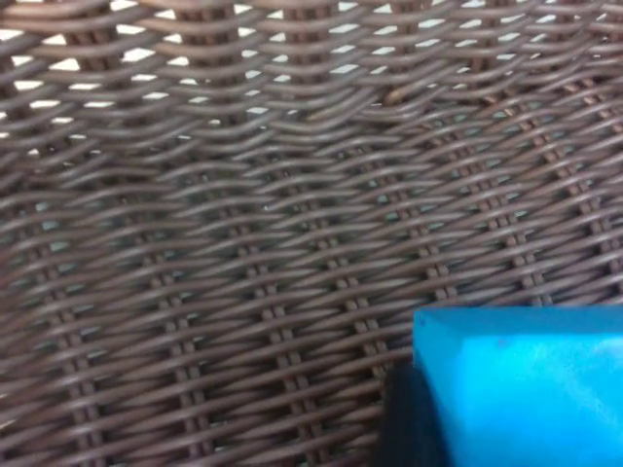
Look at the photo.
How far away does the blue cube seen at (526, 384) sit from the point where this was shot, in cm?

8.6 cm

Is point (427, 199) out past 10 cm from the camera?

Yes

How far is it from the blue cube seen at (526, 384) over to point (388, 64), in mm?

90 mm

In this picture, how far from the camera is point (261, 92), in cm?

14.5 cm

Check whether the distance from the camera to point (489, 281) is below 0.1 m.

No

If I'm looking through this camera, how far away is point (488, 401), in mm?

86 mm

